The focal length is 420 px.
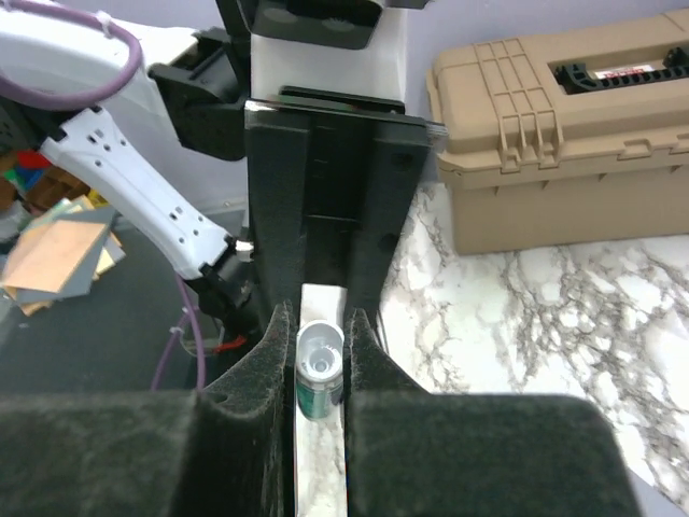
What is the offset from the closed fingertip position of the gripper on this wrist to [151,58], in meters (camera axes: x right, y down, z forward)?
(-0.122, -0.151, 0.121)

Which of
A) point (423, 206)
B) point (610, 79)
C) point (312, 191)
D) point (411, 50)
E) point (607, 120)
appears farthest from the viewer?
point (423, 206)

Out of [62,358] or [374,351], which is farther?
[62,358]

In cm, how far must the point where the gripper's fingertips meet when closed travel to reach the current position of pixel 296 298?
2.2

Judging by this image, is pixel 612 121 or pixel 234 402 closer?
pixel 234 402

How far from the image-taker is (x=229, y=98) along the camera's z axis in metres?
0.253

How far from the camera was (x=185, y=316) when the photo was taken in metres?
0.632

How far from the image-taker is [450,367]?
507 mm

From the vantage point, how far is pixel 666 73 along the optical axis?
0.449 m

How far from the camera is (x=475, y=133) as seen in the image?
450mm

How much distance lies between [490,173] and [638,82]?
0.595ft

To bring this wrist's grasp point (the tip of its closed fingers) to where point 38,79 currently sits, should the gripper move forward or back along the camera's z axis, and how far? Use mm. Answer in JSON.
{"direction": "forward", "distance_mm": 173}

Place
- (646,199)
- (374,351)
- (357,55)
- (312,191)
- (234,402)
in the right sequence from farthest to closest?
(646,199) > (312,191) > (357,55) > (374,351) > (234,402)

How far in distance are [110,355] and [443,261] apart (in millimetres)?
508

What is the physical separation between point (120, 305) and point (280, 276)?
62.4 centimetres

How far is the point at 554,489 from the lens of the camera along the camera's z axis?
0.030 meters

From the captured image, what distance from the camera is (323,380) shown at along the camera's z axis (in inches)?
4.50

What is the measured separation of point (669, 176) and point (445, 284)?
0.940 ft

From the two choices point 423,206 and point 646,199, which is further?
point 423,206

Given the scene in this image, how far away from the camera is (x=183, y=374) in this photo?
1.872 ft

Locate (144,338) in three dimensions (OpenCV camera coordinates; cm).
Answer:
(-30.2, 11.5, 62.4)

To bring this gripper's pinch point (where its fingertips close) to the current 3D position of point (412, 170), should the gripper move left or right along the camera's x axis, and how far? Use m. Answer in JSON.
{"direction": "right", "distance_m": 0.030}

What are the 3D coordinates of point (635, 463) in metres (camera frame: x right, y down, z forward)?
(0.281, 0.197, 0.406)

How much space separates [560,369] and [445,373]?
0.130 m

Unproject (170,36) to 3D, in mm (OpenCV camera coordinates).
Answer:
(-119, -152, 281)

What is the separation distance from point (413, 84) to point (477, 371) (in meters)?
0.428

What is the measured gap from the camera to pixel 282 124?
142 mm
